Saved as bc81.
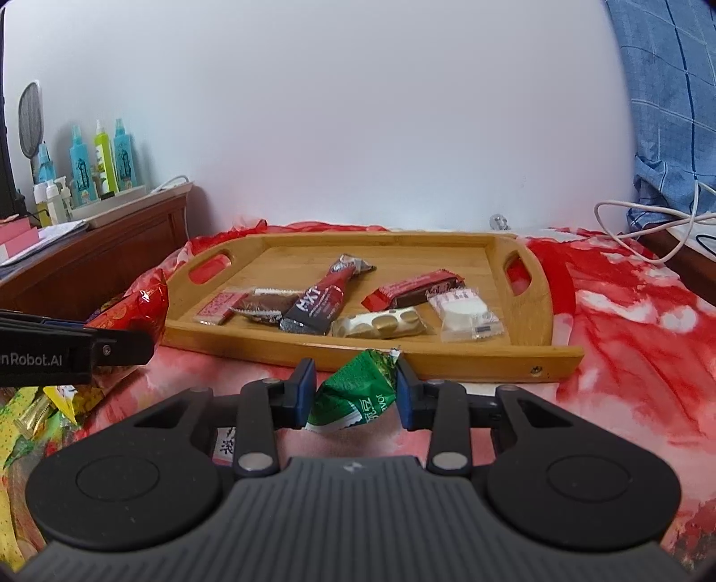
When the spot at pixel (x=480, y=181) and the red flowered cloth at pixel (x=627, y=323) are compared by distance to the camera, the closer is the red flowered cloth at pixel (x=627, y=323).
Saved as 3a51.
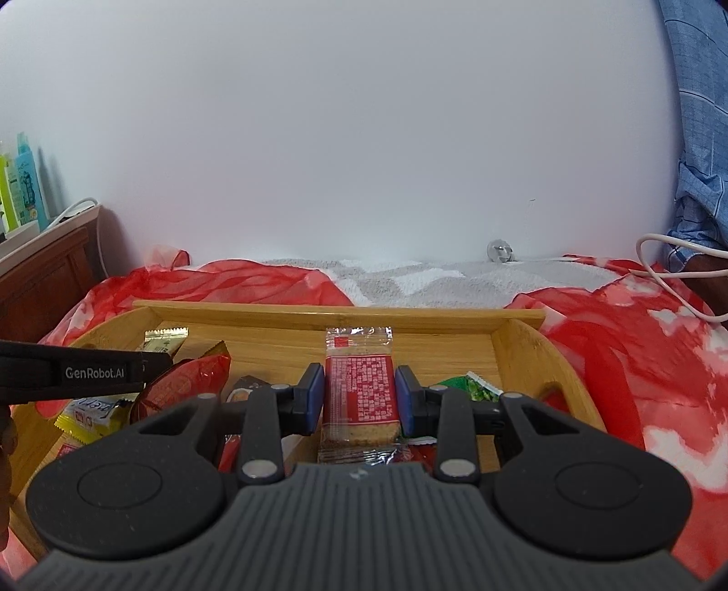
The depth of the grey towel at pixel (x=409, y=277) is 36.8 cm.
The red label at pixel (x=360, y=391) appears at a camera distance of 13.1 cm.
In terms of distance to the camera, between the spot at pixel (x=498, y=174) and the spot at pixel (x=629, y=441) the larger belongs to the spot at pixel (x=498, y=174).
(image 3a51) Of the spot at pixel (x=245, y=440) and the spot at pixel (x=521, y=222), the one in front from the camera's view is the spot at pixel (x=245, y=440).
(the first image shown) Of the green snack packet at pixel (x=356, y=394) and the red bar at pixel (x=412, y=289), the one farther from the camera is the red bar.
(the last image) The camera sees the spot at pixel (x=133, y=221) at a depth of 47.9 cm.
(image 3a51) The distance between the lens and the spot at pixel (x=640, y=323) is 24.5 cm.
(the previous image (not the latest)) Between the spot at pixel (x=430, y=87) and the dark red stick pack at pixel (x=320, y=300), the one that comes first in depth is the dark red stick pack at pixel (x=320, y=300).
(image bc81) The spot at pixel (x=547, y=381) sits 17.8 cm from the camera.
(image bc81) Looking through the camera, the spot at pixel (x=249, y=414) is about 7.5 cm away.
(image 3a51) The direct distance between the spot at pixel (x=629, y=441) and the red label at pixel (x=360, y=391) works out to 15.6 cm.
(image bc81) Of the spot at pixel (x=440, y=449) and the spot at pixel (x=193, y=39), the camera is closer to the spot at pixel (x=440, y=449).
